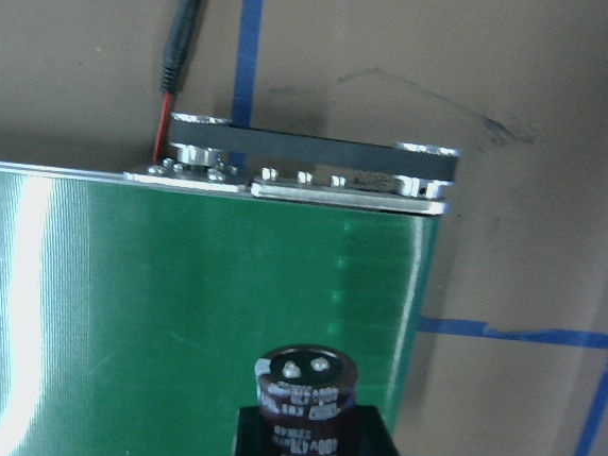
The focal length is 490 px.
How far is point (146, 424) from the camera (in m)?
0.22
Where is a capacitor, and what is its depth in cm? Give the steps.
Pixel: (304, 382)
Opposite edges: (265, 427), (355, 427)
Size in pixels = 355 - 265 = 90 px
Actual size: about 2.6 cm
Distance = focal length * actual size / size in pixels = 490 * 2.6 / 90 = 14.2 cm
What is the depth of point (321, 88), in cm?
25.0
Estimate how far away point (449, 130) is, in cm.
25.8
